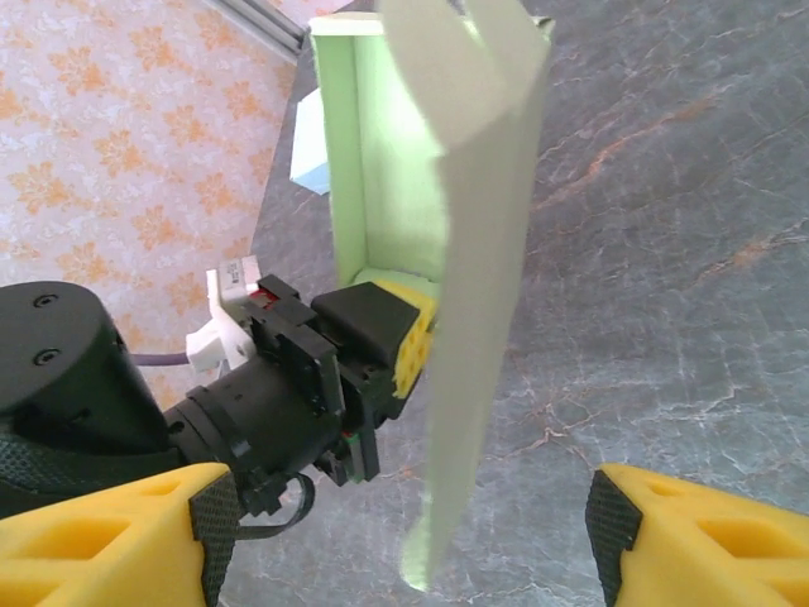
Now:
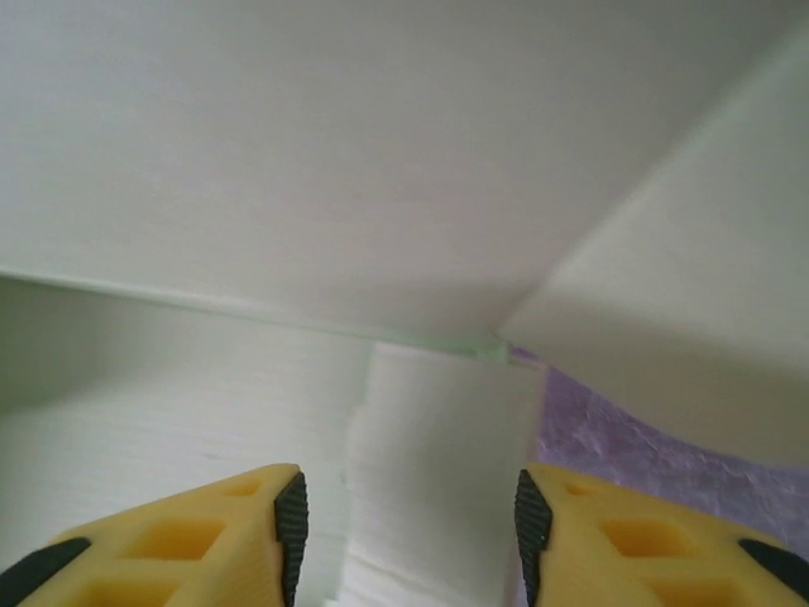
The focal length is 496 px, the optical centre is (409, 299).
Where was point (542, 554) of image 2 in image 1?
on the gripper
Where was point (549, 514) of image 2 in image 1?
on the gripper
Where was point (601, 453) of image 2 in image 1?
out of view
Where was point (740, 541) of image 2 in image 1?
on the gripper
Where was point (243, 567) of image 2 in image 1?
on the gripper
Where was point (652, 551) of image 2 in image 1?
on the gripper
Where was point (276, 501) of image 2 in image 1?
on the gripper
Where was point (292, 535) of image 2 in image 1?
on the gripper
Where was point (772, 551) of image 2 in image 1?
on the gripper
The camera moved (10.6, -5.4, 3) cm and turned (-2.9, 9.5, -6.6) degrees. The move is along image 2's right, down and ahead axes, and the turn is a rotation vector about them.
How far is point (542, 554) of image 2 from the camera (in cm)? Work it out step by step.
Same point in image 1: it moves with the camera, so can't triangulate
Estimated depth ≈ 8.2 cm
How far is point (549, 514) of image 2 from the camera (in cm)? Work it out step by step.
Same point in image 1: it moves with the camera, so can't triangulate
Estimated depth ≈ 7.7 cm
